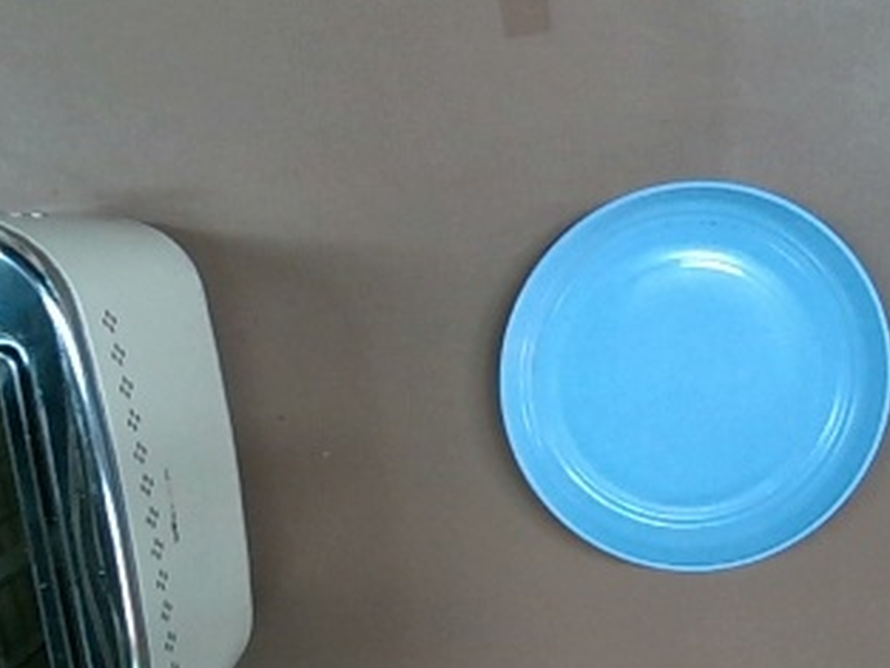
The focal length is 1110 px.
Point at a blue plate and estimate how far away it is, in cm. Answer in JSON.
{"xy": [695, 345], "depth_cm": 56.6}
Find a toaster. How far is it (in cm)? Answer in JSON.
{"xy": [18, 365], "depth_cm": 39.4}
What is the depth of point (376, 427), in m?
0.581
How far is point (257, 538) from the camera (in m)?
0.591
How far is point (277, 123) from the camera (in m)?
0.553
